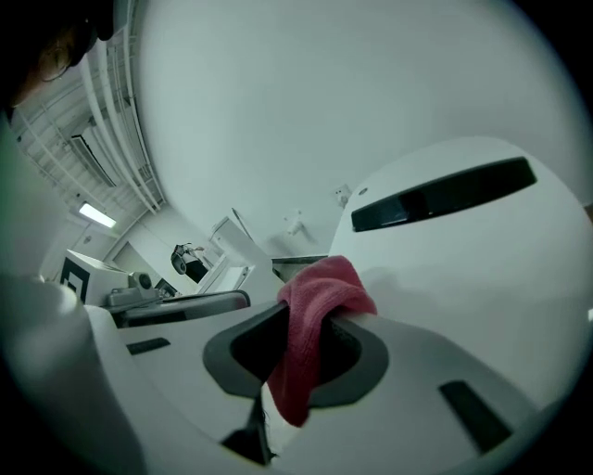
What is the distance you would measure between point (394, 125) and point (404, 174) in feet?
0.78

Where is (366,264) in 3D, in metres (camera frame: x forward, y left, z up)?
(0.178, -0.095, -0.041)

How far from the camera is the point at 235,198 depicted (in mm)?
1006

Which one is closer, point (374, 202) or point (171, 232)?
point (374, 202)

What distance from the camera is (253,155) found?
2.095ft

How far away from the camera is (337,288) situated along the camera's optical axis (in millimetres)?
85

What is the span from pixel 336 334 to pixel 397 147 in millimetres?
492

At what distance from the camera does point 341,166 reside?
473mm

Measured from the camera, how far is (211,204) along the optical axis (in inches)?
52.68

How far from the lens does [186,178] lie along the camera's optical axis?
126.2 cm

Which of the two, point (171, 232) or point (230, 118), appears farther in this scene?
point (171, 232)

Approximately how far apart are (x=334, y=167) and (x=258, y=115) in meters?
0.39

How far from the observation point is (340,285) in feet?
0.29

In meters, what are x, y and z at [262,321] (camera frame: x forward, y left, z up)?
(0.070, 0.019, -0.049)

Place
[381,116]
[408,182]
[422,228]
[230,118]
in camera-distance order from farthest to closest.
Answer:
[230,118] → [381,116] → [408,182] → [422,228]

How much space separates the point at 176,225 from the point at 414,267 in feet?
14.07

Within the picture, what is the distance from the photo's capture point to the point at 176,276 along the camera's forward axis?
2778mm

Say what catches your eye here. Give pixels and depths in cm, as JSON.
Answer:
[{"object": "crumpled pink-red terry cloth", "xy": [319, 293], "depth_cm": 8.6}]
